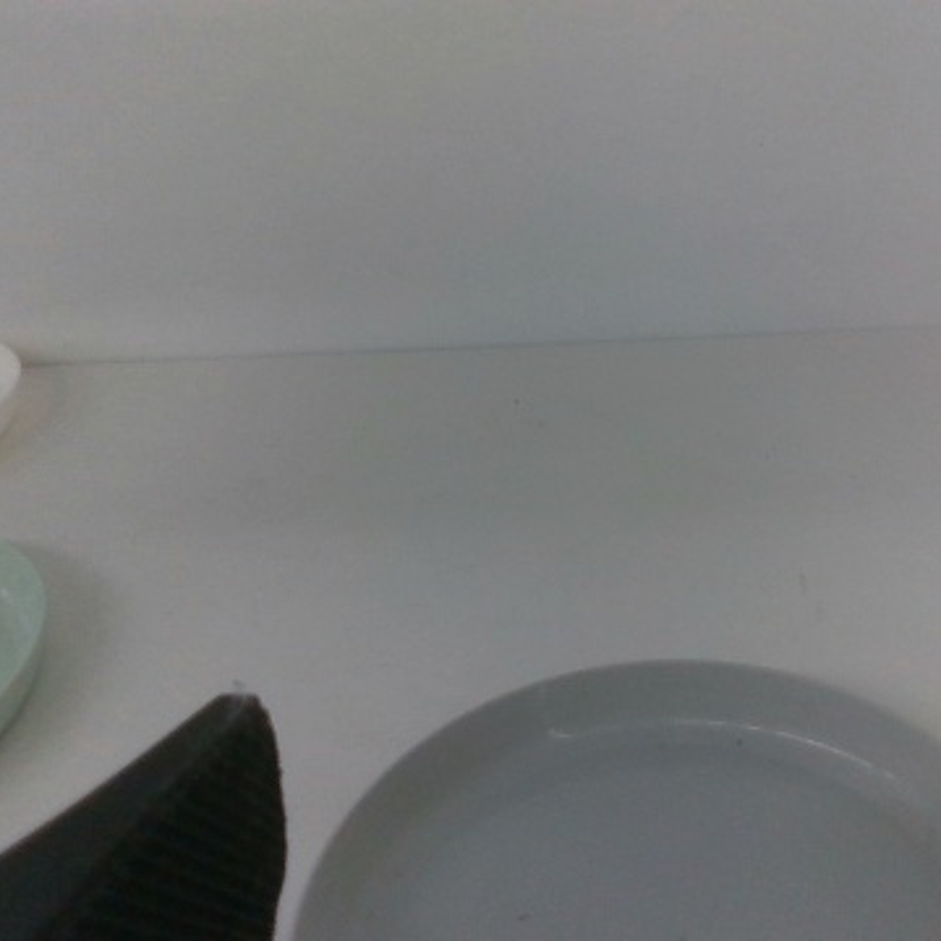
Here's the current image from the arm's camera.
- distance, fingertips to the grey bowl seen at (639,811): 232 mm
